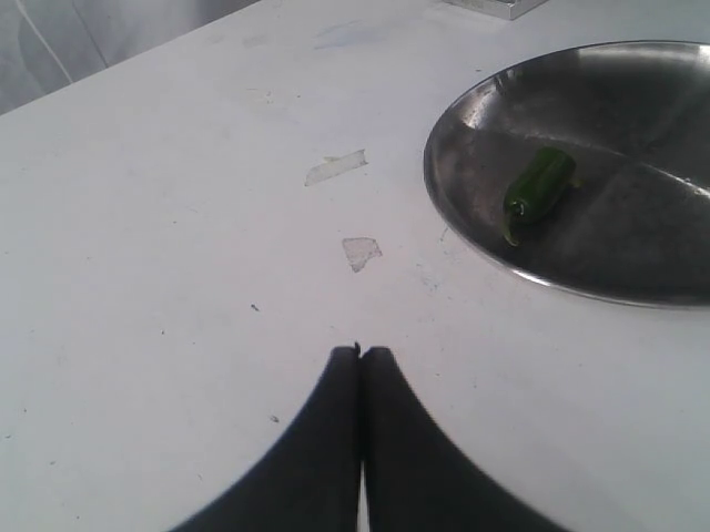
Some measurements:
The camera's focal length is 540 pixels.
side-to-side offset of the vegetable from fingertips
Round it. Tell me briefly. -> Roughly 4 inches right for the vegetable.
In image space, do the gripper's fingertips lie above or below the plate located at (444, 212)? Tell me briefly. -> The gripper's fingertips appear below the plate located at (444, 212) in the image.
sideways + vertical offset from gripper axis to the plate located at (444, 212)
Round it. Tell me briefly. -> Go 2 inches right and 1 inch down.
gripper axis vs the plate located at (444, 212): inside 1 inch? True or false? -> False.
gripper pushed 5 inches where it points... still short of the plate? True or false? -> True.
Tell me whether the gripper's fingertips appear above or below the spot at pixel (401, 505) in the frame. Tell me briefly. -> The gripper's fingertips appear above the spot at pixel (401, 505) in the frame.
